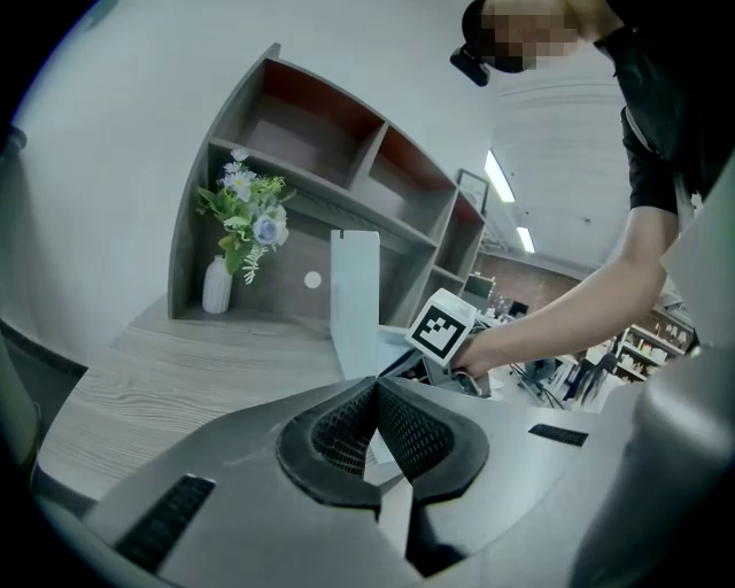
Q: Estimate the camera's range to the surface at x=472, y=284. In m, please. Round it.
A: 2.6 m
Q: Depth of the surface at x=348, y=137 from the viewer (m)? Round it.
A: 0.4 m
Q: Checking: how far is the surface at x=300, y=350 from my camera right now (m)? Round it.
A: 0.3 m
